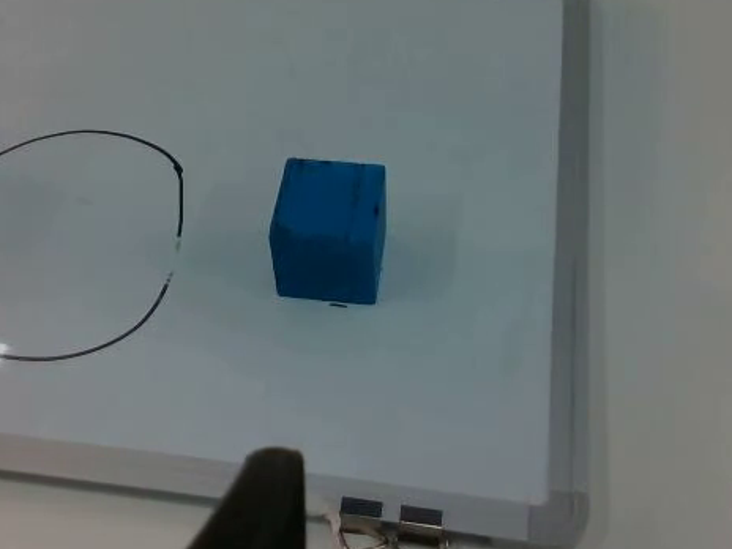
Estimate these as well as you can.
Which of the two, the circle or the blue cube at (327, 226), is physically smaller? the blue cube
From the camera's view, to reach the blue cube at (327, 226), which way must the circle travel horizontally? right
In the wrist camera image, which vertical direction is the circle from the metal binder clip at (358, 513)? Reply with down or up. up
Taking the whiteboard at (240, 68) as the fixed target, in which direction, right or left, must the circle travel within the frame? right
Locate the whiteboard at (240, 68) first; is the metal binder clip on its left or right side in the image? right
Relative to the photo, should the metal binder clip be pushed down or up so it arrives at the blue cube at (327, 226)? up
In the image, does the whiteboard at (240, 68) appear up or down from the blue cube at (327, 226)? up
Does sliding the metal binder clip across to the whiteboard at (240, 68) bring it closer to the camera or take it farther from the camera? farther
